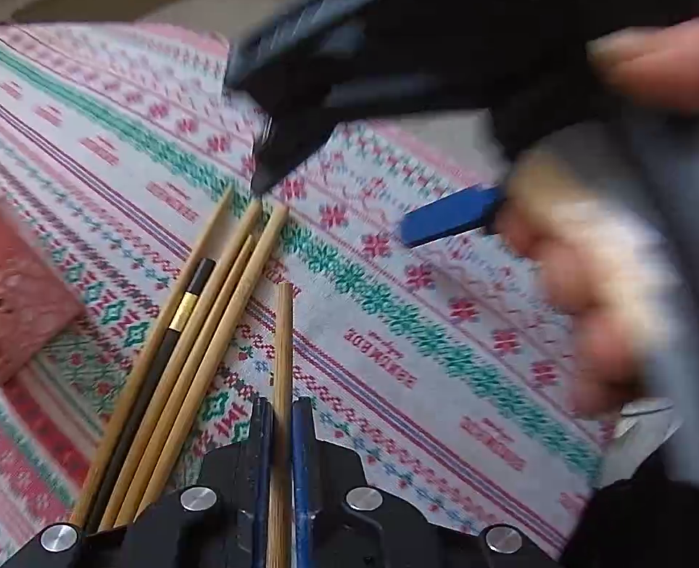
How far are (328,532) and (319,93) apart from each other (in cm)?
11.2

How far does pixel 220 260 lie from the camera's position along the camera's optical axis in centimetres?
21.7

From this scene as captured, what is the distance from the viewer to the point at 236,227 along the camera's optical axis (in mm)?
234

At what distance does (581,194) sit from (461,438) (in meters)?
0.147

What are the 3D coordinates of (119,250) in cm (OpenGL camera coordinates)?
(-12.3, 1.9, -21.8)

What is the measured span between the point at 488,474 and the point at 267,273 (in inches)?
5.87

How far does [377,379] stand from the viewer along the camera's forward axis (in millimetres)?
209

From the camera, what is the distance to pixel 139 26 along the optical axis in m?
0.320

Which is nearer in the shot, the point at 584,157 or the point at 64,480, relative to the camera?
the point at 584,157

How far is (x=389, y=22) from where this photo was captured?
0.289 ft

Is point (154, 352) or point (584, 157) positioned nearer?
point (584, 157)

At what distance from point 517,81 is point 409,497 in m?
0.171

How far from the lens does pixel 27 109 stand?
0.857 feet

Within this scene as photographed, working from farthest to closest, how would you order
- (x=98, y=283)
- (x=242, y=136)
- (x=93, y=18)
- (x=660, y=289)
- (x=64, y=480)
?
(x=93, y=18)
(x=242, y=136)
(x=98, y=283)
(x=64, y=480)
(x=660, y=289)

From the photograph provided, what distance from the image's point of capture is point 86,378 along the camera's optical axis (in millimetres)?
187

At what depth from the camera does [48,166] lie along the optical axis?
0.238 meters

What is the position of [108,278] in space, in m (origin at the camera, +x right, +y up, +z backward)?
(-0.126, 0.004, -0.210)

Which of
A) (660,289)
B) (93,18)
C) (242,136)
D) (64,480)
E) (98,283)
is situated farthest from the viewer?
(93,18)

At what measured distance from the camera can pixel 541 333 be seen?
232 millimetres

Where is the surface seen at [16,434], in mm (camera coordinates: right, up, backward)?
(-162, -74, -166)

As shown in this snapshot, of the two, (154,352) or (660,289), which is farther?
(154,352)

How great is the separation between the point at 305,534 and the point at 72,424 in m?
0.164

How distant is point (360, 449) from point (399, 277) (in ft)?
0.297
